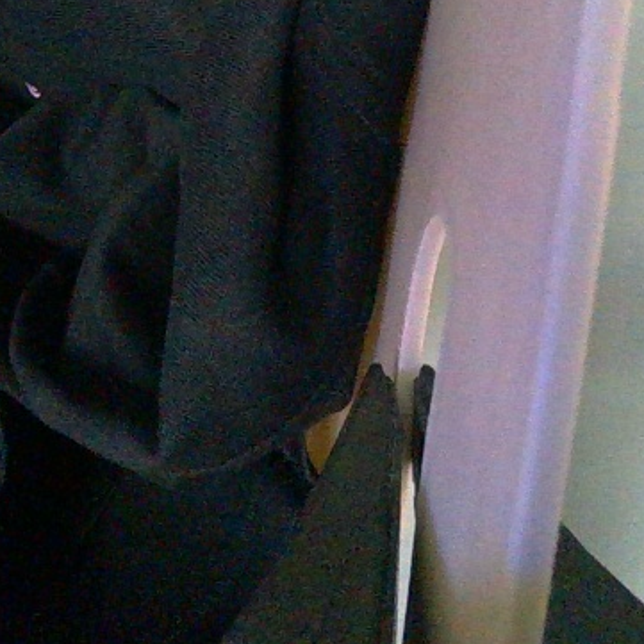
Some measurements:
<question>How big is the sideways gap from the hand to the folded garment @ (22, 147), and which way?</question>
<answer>9.9 centimeters left</answer>
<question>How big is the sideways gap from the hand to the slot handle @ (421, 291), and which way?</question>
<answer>0.6 centimeters right</answer>
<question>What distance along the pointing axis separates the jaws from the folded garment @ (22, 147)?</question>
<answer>12.1 centimeters</answer>
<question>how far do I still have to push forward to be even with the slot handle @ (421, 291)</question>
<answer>0.6 centimeters</answer>
